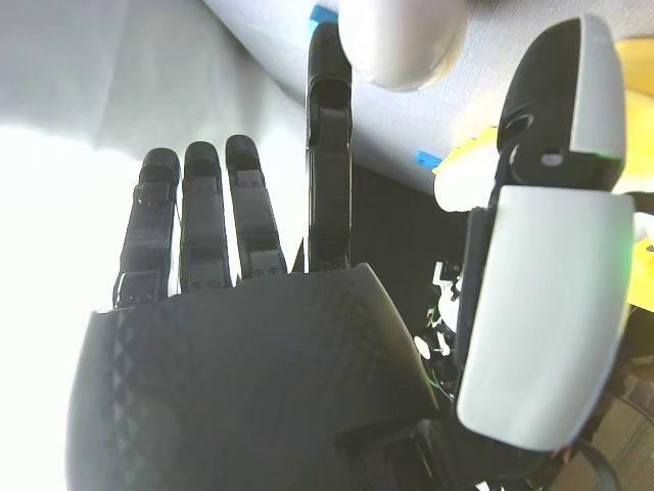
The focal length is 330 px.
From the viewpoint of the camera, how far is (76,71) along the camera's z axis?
8.26 inches

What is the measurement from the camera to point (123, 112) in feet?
0.83

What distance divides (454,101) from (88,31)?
0.26m

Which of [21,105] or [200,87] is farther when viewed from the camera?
[200,87]

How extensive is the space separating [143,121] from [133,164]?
39mm

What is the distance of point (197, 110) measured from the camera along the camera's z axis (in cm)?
32.0

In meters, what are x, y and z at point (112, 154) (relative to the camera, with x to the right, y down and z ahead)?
(-0.179, -0.090, 0.263)

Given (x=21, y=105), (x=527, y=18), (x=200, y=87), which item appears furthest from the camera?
(x=200, y=87)

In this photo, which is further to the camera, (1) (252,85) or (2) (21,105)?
(1) (252,85)

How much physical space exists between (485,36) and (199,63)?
25.9 centimetres

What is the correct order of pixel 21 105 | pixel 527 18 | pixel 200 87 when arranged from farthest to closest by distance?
pixel 200 87
pixel 21 105
pixel 527 18

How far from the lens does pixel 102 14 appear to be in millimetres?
209

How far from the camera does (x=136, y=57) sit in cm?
24.2

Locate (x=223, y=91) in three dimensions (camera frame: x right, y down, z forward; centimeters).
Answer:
(-11.1, -18.2, 33.9)

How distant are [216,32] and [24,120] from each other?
0.608ft

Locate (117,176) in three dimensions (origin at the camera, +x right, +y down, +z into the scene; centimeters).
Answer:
(-18.4, -7.6, 27.6)

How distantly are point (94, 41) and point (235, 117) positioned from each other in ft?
0.56

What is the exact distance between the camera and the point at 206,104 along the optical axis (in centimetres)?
32.8

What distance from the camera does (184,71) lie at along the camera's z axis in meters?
0.29

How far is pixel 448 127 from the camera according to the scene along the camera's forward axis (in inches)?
11.01

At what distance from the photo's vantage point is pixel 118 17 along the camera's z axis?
219 mm

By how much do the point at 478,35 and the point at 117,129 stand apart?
0.870 ft
